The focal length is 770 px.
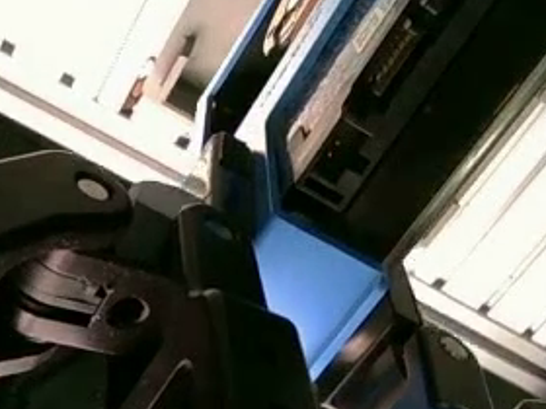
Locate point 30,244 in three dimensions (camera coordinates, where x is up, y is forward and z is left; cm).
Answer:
(-0.5, 9.5, 3.0)

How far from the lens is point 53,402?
5.210 ft

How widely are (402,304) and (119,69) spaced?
36.8 cm

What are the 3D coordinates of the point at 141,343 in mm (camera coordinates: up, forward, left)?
(-20, 109, 19)

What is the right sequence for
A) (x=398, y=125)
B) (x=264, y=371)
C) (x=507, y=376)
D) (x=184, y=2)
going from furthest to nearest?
1. (x=507, y=376)
2. (x=184, y=2)
3. (x=398, y=125)
4. (x=264, y=371)

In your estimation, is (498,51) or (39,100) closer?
(498,51)

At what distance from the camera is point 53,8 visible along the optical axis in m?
0.455

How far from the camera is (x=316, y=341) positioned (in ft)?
0.458

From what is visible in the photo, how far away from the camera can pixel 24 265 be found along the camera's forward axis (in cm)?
10.1

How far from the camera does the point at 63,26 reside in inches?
18.10

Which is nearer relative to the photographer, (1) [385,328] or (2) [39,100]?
(1) [385,328]

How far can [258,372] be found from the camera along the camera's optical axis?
87 millimetres

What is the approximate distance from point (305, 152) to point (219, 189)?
0.68 inches

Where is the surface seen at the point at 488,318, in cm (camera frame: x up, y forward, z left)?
(-8.1, 55.0, -15.2)

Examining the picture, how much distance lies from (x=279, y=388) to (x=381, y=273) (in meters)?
0.054

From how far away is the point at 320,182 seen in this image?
0.137 m

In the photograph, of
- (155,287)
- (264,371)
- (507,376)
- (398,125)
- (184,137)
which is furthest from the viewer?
(507,376)

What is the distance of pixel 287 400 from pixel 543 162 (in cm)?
45.1

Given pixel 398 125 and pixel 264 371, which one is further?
pixel 398 125

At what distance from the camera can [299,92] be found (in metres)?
0.160

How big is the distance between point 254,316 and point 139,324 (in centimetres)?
2.2

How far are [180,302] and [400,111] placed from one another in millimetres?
55

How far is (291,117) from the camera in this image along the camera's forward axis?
0.157 meters
